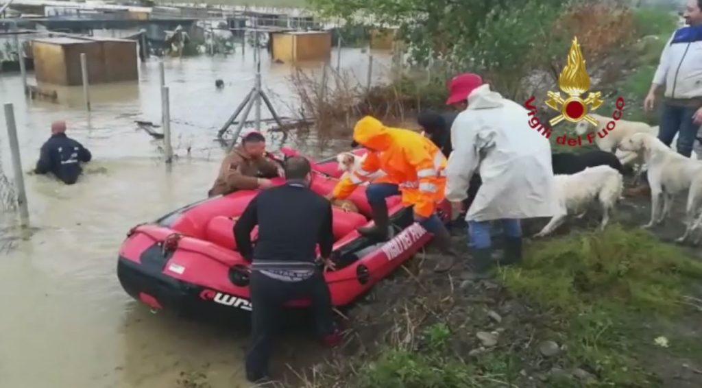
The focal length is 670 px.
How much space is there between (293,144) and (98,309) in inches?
249

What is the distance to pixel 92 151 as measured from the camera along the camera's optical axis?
36.4 feet

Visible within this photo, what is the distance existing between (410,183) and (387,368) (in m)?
1.90

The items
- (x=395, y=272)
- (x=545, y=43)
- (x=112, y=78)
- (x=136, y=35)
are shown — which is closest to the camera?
(x=395, y=272)

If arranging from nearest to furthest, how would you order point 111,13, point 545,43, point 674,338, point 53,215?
point 674,338, point 53,215, point 545,43, point 111,13

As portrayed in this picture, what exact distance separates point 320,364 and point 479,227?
1477 mm

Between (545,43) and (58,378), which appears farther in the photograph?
(545,43)

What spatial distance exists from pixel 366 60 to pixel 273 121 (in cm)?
962

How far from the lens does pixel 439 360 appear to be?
3.81 metres

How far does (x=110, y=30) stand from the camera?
26.8m

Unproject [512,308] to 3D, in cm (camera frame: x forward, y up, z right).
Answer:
(432, -74, 105)

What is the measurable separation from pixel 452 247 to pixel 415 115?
729 cm

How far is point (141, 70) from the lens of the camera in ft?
69.5

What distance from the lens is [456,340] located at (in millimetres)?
4023

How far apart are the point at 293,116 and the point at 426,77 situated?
9.05 feet

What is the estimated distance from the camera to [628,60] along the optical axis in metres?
14.8

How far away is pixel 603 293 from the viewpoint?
444 centimetres

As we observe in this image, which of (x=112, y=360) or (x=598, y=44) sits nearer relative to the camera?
(x=112, y=360)

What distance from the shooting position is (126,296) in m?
5.93

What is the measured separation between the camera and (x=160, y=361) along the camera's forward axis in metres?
4.93

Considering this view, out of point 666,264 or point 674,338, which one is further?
point 666,264

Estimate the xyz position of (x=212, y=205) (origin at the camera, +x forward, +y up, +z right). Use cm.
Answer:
(580, -10, -121)

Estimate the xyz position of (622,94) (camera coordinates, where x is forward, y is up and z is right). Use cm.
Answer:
(1135, 170, 462)
